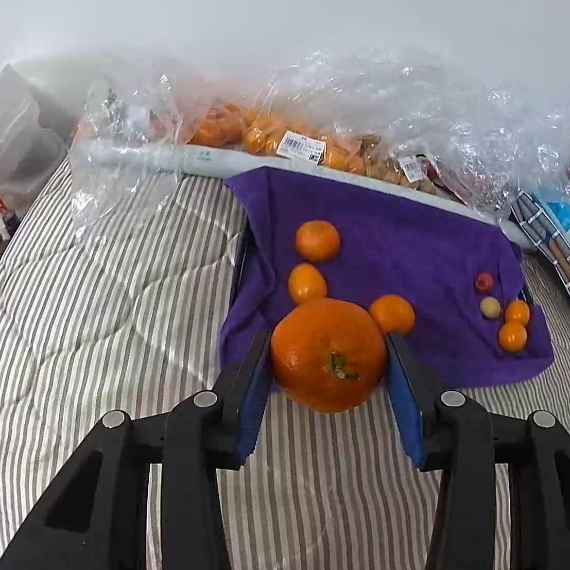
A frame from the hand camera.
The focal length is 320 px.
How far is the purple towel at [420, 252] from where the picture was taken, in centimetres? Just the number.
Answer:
35
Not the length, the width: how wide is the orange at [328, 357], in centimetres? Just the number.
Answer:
4
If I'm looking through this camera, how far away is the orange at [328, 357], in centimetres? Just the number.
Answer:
10
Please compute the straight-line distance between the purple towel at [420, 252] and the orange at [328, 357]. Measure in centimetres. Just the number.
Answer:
28
